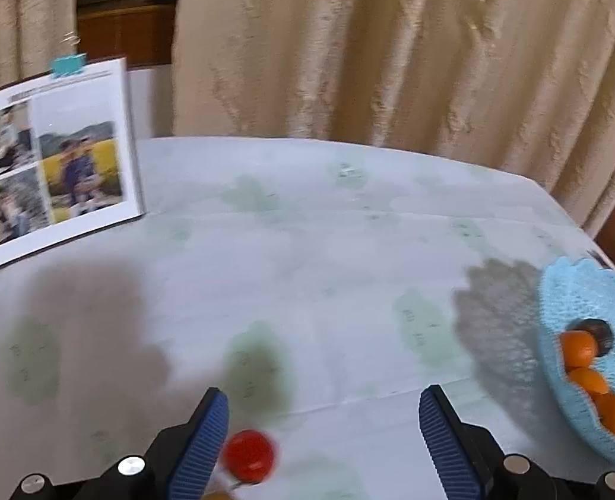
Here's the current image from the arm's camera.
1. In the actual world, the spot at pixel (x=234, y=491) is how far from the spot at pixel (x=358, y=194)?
That's roughly 11.9 inches.
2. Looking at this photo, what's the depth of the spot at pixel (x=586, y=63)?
Roughly 22.8 inches.
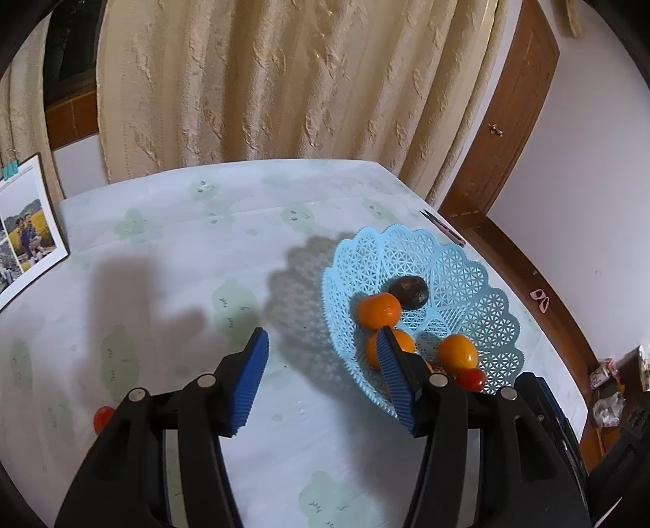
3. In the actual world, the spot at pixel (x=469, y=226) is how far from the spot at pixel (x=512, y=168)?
That's roughly 29.0 inches.
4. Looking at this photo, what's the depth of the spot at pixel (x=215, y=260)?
Roughly 9.8 inches.
